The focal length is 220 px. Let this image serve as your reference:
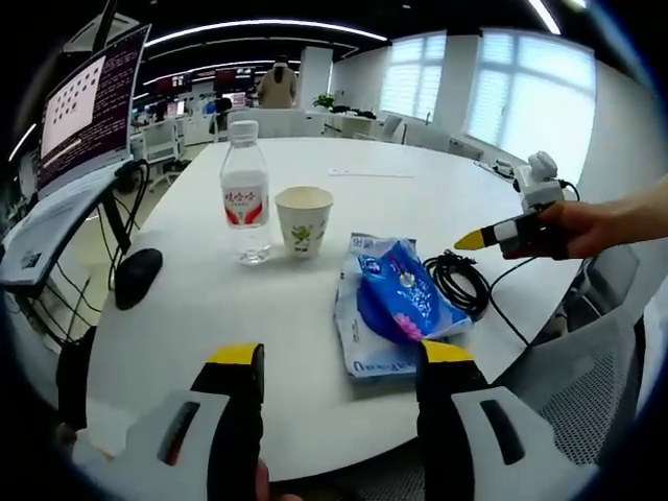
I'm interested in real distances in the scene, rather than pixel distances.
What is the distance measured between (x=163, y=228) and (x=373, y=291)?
376 millimetres

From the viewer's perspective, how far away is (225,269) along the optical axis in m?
0.257

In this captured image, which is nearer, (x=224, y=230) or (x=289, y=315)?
(x=289, y=315)

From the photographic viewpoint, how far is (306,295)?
24.4cm

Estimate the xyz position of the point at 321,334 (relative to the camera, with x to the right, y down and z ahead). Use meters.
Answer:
(-0.018, 0.085, 0.207)

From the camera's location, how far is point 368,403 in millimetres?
154

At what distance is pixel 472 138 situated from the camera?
2226 millimetres

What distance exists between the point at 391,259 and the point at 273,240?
0.171 meters

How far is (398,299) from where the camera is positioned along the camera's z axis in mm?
217

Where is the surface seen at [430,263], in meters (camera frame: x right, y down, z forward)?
(0.132, 0.022, 0.305)

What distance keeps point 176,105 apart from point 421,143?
11.137 feet

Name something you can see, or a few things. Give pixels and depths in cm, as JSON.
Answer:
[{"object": "white counter", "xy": [343, 198], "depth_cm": 45.7}, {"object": "coil", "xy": [456, 284], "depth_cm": 26.0}, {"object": "blue packet", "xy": [390, 309], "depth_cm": 20.3}]

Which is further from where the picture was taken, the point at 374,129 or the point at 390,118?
the point at 374,129

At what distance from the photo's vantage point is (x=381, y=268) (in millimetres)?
252

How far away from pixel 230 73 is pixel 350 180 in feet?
10.689

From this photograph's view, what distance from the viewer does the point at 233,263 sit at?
0.268m

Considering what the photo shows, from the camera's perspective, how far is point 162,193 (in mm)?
1899

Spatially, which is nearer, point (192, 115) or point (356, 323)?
point (356, 323)
